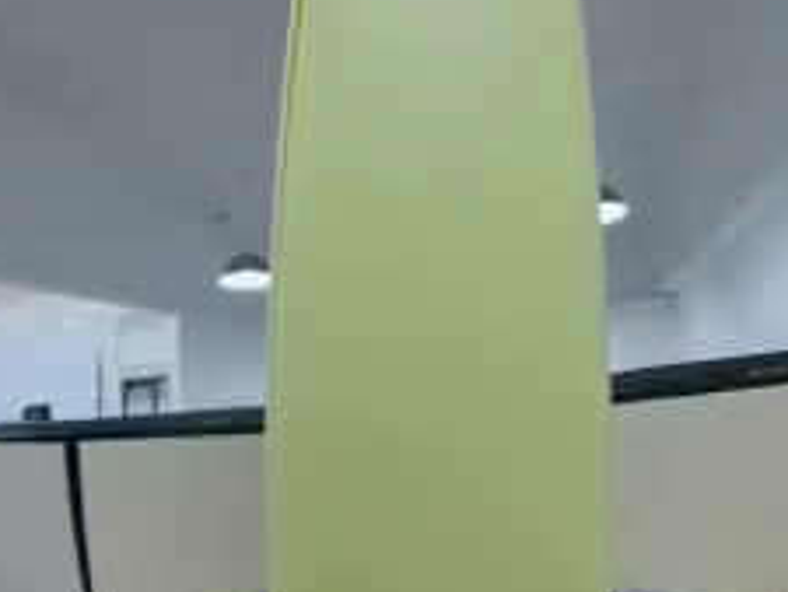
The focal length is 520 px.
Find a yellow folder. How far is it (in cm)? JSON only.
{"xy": [439, 271], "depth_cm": 7.3}
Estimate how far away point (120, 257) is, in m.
4.57
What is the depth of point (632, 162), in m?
5.05
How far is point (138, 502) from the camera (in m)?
0.61
